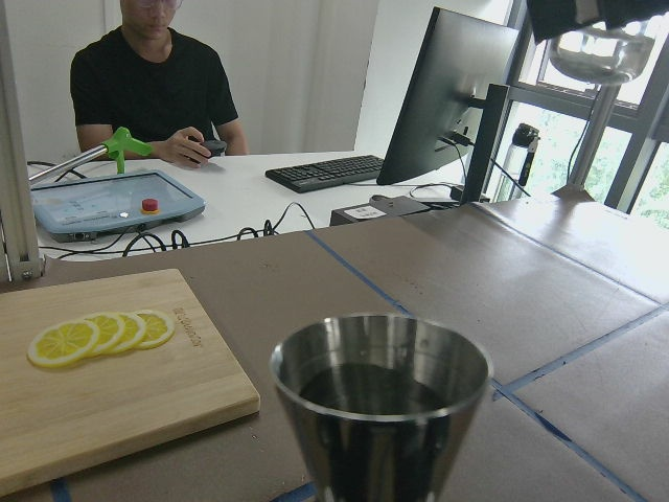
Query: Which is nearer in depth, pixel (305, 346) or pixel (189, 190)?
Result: pixel (305, 346)
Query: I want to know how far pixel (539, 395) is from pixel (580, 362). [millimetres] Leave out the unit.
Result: 102
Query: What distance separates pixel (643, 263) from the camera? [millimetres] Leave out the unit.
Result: 882
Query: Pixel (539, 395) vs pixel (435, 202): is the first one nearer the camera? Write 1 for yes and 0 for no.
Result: 1
